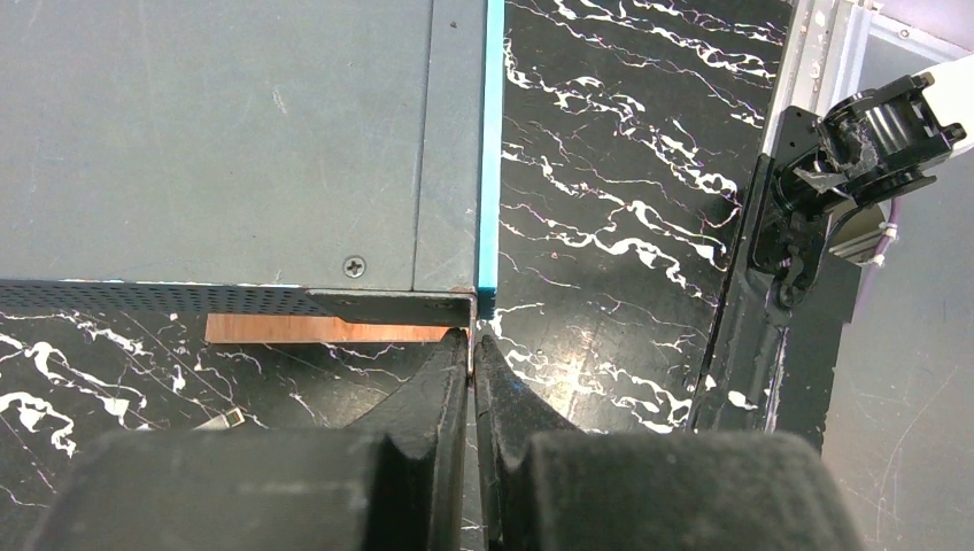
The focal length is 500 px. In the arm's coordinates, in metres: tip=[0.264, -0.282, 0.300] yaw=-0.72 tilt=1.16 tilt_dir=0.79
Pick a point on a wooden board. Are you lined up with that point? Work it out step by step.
Wooden board: at (231, 327)
Going straight down, the gripper lands at: (470, 339)
Offset right in the picture: about -0.163 m
Offset up in the picture: about 0.049 m
Picture right, in the arm's axes = (cos(yaw), sin(yaw)) = (cos(-0.72), sin(-0.72)) = (0.752, -0.659)
Picture up, in the arm's axes = (-sin(yaw), cos(yaw)) = (0.659, 0.752)
Move = offset right * picture right + offset up * picture up = -0.163 * (0.752, -0.659) + 0.049 * (0.659, 0.752) = (-0.090, 0.144) m
Target = tip + move = (0.264, -0.282) + (-0.090, 0.144) = (0.174, -0.138) m
Distance to move = sqrt((-0.090)^2 + 0.144^2) = 0.170 m
Lined up (within 0.02 m)? 0.170 >= 0.02, so no
